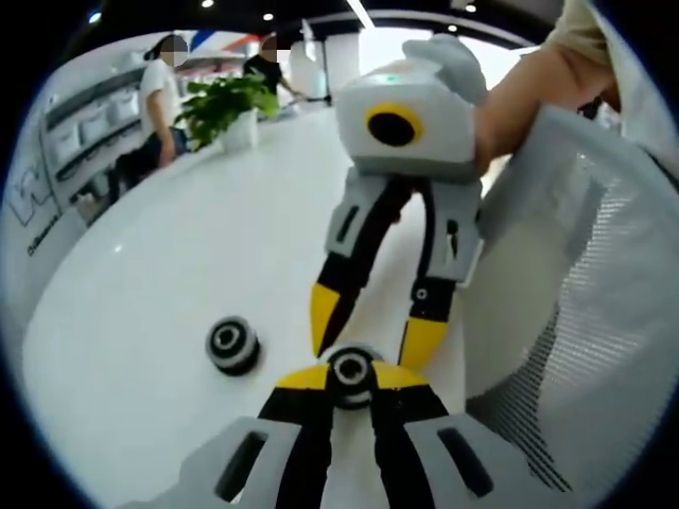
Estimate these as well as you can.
Give me the depth of point (415, 111).
A: 81 millimetres B: 37 millimetres
Answer:
A
Give me the depth of point (229, 100).
A: 322 millimetres B: 489 millimetres
Answer:
B
Give me the depth of point (193, 137).
A: 949 millimetres B: 542 millimetres
Answer:
B
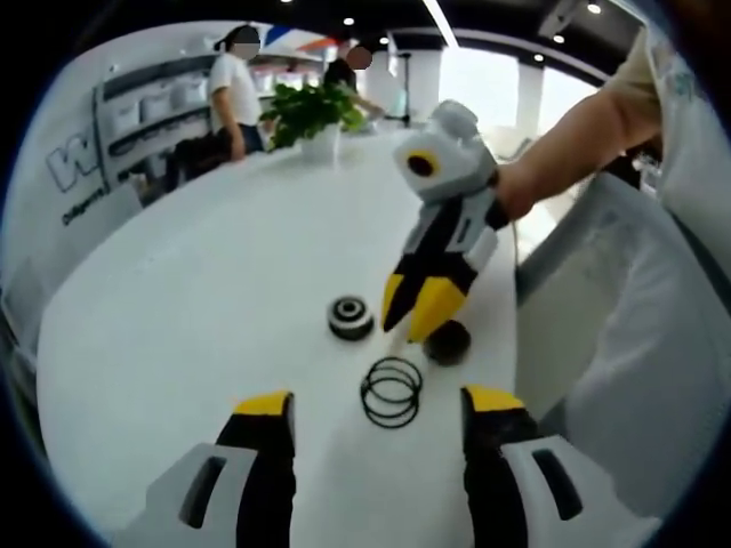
Give me the depth of point (432, 418).
A: 105 millimetres B: 161 millimetres C: 45 millimetres D: 69 millimetres
Answer:
B
Give me the depth of point (441, 87).
A: 6354 millimetres B: 3208 millimetres
Answer:
B
Give me the depth of point (481, 287).
A: 537 millimetres B: 270 millimetres
Answer:
B
